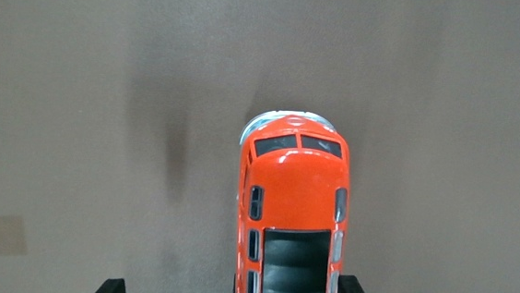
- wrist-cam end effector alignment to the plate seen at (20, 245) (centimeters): can't see any plate
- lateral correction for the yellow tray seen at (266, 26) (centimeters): no yellow tray visible
